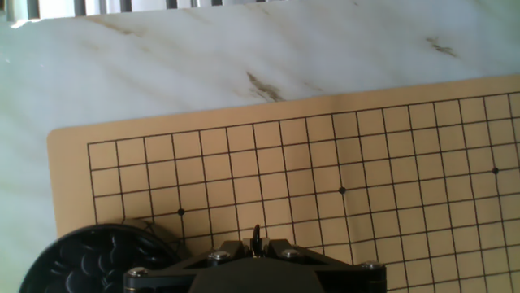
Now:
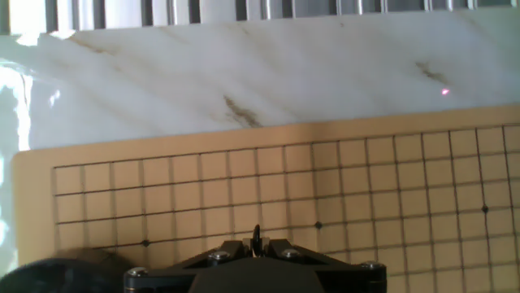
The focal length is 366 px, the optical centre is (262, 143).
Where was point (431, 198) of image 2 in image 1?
[445, 162]
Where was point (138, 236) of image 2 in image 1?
[173, 206]
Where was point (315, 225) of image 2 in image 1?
[339, 191]
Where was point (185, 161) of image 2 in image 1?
[213, 134]
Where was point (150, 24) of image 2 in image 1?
[174, 7]
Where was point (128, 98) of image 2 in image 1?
[157, 77]
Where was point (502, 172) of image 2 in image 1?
[509, 136]
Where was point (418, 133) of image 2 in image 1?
[430, 102]
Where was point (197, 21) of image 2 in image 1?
[219, 3]
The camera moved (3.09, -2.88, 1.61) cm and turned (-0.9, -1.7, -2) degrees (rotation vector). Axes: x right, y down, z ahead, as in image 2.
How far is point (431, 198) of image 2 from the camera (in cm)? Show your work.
Same point in image 1: (445, 162)
Lens distortion: small
With the camera's turn undone = (445, 162) rotated by (0.9, 1.7, 2) degrees = (458, 163)
Parallax in y = 163 - 198 = -35 px
Pixels from centre = 163 - 143 = 20 px
Depth = (focal length * move down - pixels from centre * move ahead) / parallax = (366 * (-2.88) - 20 * 1.61) / (-35) = (-1054.08 - 32.2) / (-35) = -1086.28 / (-35) = 31.0 cm
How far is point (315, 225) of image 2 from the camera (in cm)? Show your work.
Same point in image 1: (339, 191)
Lens distortion: small
With the camera's turn undone = (339, 191) rotated by (0.9, 1.7, 2) degrees = (349, 188)
Parallax in y = 188 - 225 = -37 px
Pixels from centre = 188 - 143 = 45 px
Depth = (focal length * move down - pixels from centre * move ahead) / parallax = (366 * (-2.88) - 45 * 1.61) / (-37) = (-1054.08 - 72.45) / (-37) = -1126.53 / (-37) = 30.4 cm
